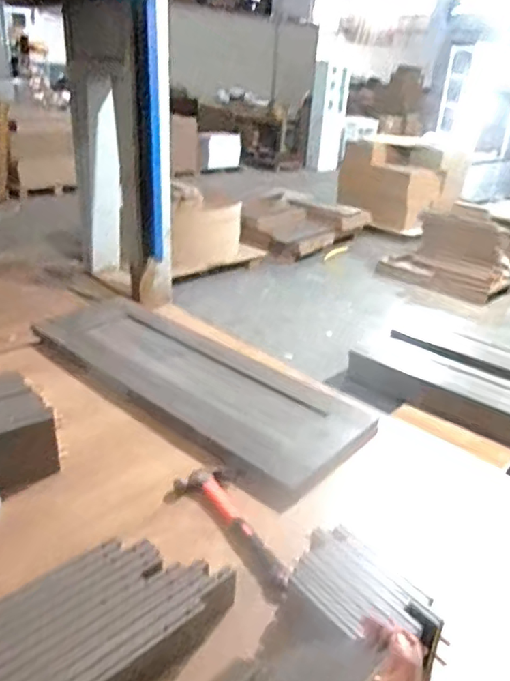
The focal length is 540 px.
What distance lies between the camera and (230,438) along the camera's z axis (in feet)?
3.341

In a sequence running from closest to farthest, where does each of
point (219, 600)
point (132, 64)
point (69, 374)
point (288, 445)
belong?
point (219, 600), point (288, 445), point (69, 374), point (132, 64)

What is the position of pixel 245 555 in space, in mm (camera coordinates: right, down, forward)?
(-14, 314, 799)

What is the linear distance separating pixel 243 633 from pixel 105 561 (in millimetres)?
198

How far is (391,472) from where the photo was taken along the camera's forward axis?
999mm

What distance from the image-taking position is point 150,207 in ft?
9.248

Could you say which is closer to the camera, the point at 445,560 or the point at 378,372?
the point at 445,560

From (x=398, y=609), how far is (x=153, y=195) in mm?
2508

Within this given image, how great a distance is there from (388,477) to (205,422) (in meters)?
0.356

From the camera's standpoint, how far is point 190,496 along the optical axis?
2.958ft

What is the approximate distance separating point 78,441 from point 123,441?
0.082 metres

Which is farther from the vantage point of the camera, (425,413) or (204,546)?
(425,413)

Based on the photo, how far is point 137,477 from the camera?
0.928 m

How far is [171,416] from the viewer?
1077 mm

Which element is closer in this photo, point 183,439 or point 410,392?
point 183,439

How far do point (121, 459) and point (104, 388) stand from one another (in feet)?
0.821

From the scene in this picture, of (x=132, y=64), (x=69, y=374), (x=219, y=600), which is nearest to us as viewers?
(x=219, y=600)

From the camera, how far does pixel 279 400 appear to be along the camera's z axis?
1108 millimetres

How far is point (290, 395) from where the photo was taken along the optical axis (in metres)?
1.130

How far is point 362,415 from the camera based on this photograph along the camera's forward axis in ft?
3.548

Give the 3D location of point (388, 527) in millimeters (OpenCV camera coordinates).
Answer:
(215, 299, 872)

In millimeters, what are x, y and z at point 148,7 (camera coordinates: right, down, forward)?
(-455, -1427, 2337)

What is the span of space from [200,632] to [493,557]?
0.452 m
